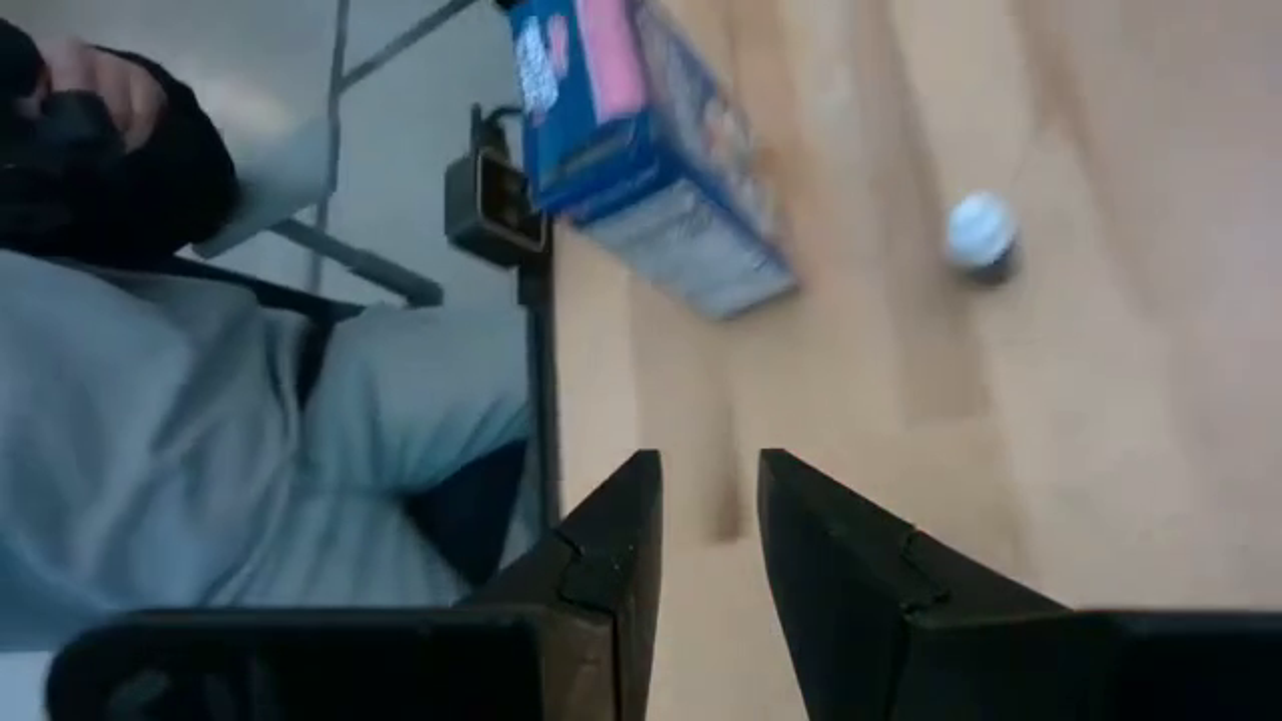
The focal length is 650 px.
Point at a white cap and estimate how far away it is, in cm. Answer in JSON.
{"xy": [982, 219], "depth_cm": 19.1}
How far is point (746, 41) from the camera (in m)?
0.303
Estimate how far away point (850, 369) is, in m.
0.245
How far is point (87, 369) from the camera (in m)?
0.575
